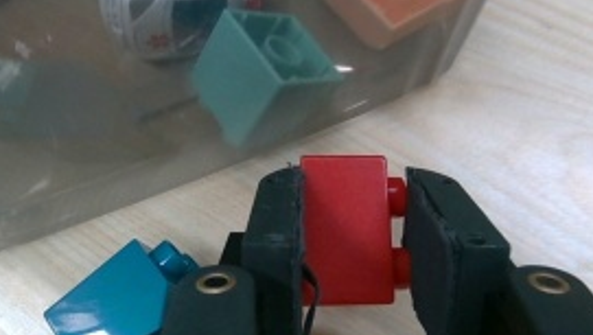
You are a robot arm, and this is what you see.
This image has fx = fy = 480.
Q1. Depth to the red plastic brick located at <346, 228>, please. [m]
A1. 0.098 m

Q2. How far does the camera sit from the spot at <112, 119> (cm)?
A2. 17.6 cm

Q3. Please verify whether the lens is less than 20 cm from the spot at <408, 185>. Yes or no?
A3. yes

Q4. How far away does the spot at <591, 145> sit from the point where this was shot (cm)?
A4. 15.4 cm

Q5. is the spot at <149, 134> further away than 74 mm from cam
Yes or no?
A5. yes

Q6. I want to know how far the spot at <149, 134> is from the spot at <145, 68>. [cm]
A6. 2.4 cm

